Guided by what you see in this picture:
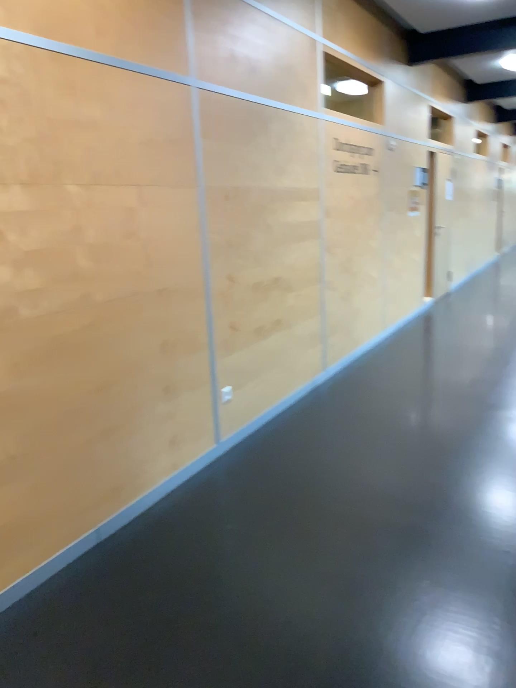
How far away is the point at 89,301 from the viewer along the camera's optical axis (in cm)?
247

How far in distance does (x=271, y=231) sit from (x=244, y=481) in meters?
1.75

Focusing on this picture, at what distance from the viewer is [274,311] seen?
4066mm

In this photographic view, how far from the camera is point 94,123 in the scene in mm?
2428

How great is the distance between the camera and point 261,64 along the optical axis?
3.71 m

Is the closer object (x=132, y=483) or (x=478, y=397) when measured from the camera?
(x=132, y=483)

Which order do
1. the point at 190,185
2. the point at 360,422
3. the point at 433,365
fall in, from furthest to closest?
the point at 433,365 > the point at 360,422 > the point at 190,185

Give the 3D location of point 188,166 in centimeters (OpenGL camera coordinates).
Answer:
(-37, 90, -304)

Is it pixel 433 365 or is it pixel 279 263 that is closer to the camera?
pixel 279 263

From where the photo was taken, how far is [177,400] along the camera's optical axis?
3107 millimetres

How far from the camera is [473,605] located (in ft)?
6.67

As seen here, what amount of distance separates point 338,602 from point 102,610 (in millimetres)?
866

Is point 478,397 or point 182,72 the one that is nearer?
point 182,72

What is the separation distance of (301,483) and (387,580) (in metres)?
0.86

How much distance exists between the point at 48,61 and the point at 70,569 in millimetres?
2014

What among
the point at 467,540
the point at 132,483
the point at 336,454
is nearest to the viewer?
the point at 467,540

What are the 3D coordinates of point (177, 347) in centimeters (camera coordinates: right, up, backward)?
(-43, -6, -307)

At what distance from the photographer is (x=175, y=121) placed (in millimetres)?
2912

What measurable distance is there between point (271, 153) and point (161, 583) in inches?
110

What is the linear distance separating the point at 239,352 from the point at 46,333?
61.9 inches

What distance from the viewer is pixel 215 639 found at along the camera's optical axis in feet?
6.33

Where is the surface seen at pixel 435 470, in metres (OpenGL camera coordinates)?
(0.95, -0.71, -3.04)

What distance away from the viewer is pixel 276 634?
1.94 meters
